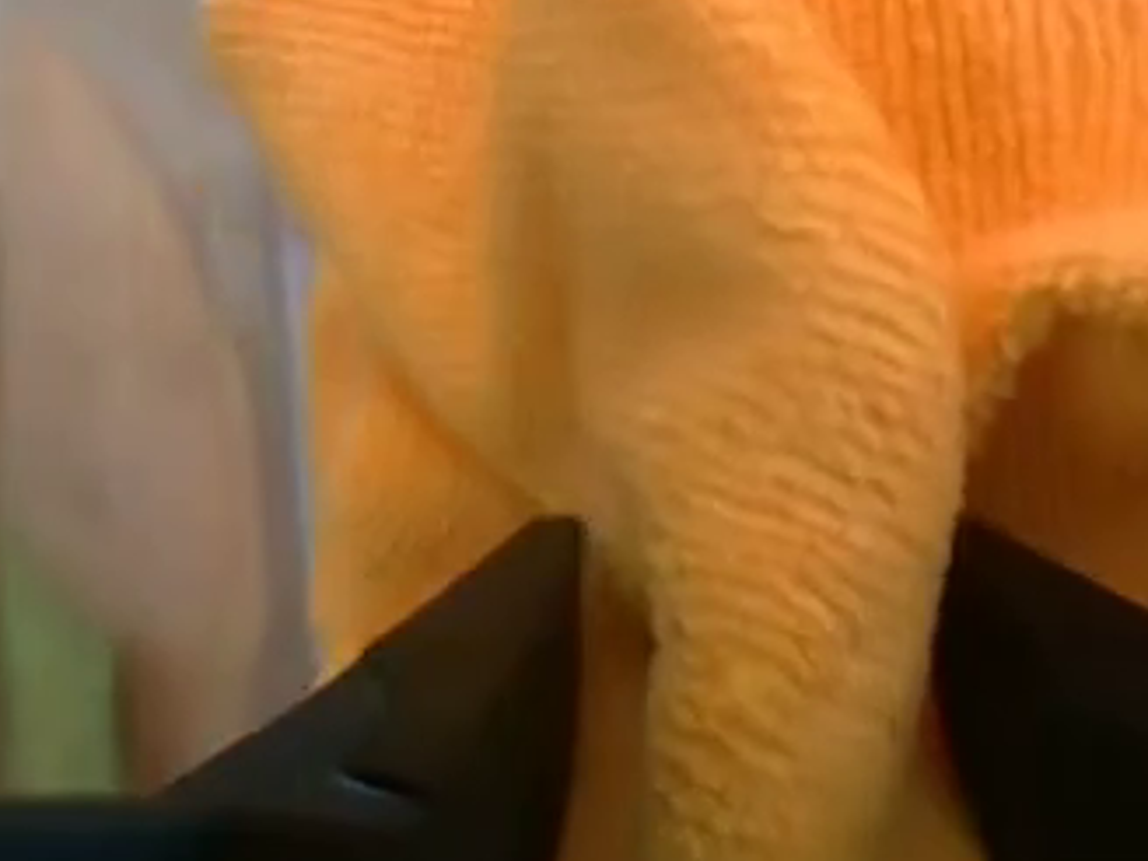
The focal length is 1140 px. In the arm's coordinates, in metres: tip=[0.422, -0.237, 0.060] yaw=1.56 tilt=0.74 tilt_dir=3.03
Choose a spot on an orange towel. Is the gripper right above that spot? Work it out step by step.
Orange towel: pixel (897, 176)
Spot straight below the gripper: (760, 567)
Error right in the image ≈ 0.002 m
Error up in the image ≈ 0.017 m
Image right, in the arm's axes = (cos(yaw), sin(yaw)) = (cos(1.56), sin(1.56)) = (0.011, 1.000)
Image up, in the arm's axes = (-sin(yaw), cos(yaw)) = (-1.000, 0.011)
Move = error right · image right + error up · image up = 0.002 · (0.011, 1.000) + 0.017 · (-1.000, 0.011) = (-0.017, 0.002) m
Target = tip + move = (0.422, -0.237) + (-0.017, 0.002) = (0.405, -0.235) m
Length of the move = √((-0.017)² + 0.002²) = 0.017 m
Lined up (within 0.02 m)? 0.017 < 0.02, so yes
